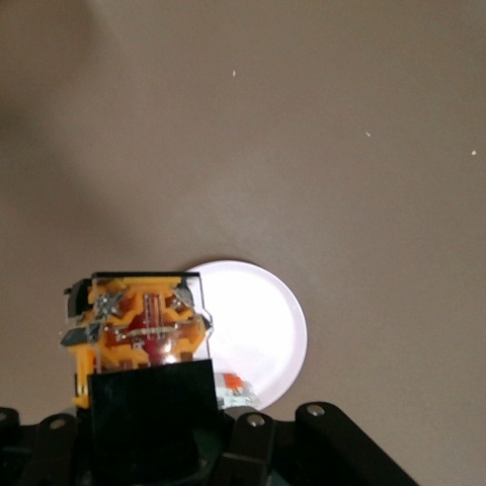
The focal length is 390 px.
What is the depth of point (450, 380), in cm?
47.9
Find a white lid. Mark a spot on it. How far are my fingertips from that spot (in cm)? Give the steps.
Where the fingertips would meet: at (160, 387), depth ≈ 16.4 cm
White lid: at (259, 338), depth ≈ 45.5 cm
Ahead = object depth - fingertip depth = 45.5 - 16.4 = 29.1 cm
Right of the fingertips ≈ 9.6 cm
Down from the fingertips ≈ 5.0 cm
Distance = sqrt(ahead^2 + right^2 + down^2) = sqrt(29.1^2 + 9.6^2 + 5.0^2) = 31.0 cm
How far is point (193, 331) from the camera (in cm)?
12.2
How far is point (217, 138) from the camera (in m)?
0.433
